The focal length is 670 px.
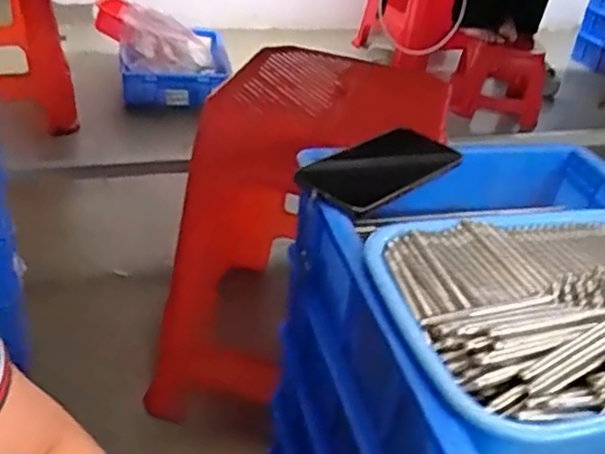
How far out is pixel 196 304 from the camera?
0.876 meters

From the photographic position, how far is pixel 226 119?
2.496 feet

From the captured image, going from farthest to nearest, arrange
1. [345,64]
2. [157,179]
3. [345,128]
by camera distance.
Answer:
1. [157,179]
2. [345,64]
3. [345,128]

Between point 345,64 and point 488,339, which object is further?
point 345,64

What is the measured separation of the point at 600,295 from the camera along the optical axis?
439 millimetres

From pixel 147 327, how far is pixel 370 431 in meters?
0.800

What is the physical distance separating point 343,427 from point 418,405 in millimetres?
146

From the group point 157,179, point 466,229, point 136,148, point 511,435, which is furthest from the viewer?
point 136,148

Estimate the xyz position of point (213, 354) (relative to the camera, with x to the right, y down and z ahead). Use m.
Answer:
(-0.120, 0.172, 0.902)

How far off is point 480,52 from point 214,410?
4.824ft

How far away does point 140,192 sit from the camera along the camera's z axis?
5.161 feet

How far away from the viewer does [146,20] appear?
5.698 ft

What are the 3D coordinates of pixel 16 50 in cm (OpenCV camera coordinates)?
(-76.4, -47.0, 177.9)

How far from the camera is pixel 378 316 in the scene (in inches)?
16.97

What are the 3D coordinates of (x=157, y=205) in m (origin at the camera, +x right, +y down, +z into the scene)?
(-0.340, -0.050, 1.569)

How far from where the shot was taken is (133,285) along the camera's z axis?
1.213m

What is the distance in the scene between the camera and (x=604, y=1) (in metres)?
2.453

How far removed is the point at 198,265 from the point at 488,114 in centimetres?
135.7

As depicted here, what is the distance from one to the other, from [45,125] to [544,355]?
1402mm

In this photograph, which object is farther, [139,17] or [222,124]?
[139,17]

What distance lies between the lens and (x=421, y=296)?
0.444 metres

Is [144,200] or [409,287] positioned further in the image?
[144,200]

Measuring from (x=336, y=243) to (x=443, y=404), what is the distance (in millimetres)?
170
